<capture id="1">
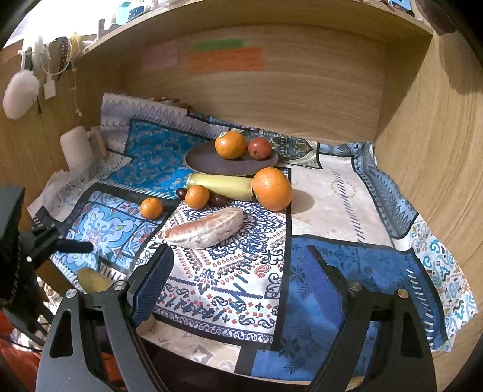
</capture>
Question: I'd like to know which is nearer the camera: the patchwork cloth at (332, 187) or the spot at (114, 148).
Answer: The patchwork cloth at (332, 187)

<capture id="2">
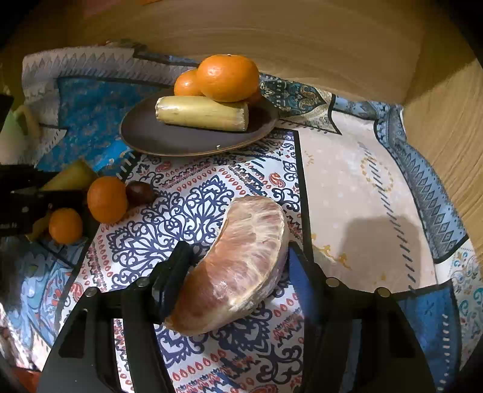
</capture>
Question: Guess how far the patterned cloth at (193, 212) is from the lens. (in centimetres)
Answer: 13.9 cm

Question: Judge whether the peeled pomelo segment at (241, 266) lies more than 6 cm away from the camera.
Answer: Yes

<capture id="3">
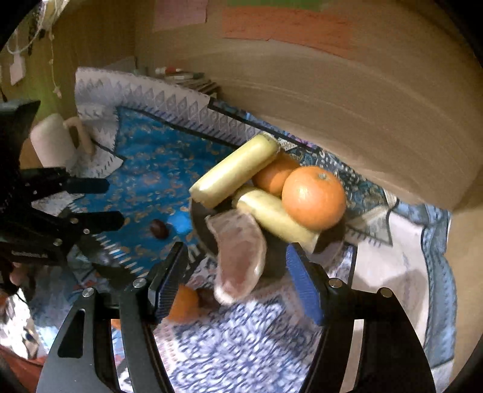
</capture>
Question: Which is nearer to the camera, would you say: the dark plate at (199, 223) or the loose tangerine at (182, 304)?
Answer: The loose tangerine

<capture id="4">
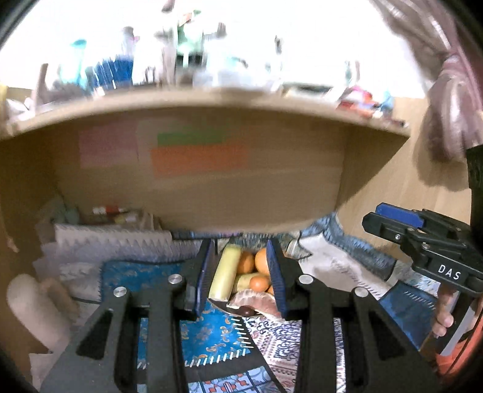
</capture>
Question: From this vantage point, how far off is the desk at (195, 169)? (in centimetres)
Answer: 39.4 cm

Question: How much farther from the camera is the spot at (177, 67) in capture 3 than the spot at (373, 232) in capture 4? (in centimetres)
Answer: 16.9 cm

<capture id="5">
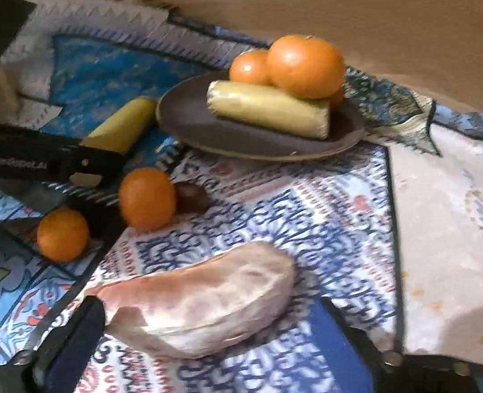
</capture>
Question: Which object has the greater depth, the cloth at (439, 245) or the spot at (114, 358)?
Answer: The cloth at (439, 245)

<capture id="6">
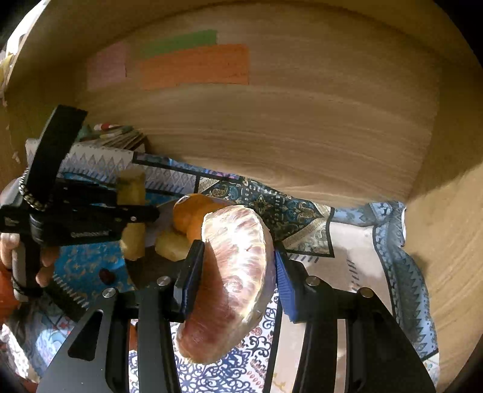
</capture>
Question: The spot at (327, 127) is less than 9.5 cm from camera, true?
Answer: No

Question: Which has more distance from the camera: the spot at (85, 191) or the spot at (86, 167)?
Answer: The spot at (86, 167)

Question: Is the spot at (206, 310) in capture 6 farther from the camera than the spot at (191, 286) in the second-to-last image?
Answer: No

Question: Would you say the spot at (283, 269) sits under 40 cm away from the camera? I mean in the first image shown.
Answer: Yes

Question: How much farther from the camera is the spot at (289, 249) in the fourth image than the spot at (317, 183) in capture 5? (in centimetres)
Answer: 29.6 cm

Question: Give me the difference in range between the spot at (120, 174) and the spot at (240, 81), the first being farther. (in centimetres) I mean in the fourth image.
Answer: 19.2 cm

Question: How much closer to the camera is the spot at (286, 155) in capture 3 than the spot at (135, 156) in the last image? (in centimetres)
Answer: 5.2 cm

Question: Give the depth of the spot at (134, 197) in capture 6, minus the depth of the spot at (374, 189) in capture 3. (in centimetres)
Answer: -7.1 cm

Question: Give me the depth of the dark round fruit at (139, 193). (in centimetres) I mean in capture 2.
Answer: 13.7 cm

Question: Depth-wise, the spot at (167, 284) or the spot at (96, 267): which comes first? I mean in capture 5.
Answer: The spot at (167, 284)

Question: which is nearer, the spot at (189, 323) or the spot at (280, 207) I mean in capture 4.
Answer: The spot at (189, 323)

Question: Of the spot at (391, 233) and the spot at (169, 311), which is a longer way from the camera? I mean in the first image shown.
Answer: The spot at (391, 233)

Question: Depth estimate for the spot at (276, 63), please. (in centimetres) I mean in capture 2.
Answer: 25.2 cm

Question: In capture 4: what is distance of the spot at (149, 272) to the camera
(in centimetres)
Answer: 29.6 cm

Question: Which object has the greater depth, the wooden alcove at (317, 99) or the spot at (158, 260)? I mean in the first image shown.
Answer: The wooden alcove at (317, 99)

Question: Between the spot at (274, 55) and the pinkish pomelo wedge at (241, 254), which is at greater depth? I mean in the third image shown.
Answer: The spot at (274, 55)

